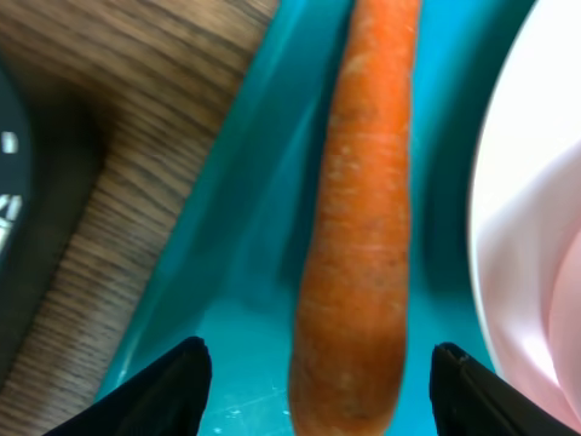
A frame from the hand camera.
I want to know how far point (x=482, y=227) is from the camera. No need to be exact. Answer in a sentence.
The camera is separated from point (x=482, y=227) by 0.09 metres.
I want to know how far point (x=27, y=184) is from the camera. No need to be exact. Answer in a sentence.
The camera is separated from point (x=27, y=184) by 0.11 metres.
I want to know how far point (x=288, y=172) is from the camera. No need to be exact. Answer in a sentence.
The camera is separated from point (x=288, y=172) by 0.11 metres.
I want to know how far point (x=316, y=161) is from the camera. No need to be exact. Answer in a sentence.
The camera is separated from point (x=316, y=161) by 0.11 metres.
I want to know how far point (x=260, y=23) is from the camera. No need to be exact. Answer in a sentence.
The camera is separated from point (x=260, y=23) by 0.11 metres.
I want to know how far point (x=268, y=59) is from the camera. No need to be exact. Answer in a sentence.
The camera is separated from point (x=268, y=59) by 0.09 metres.
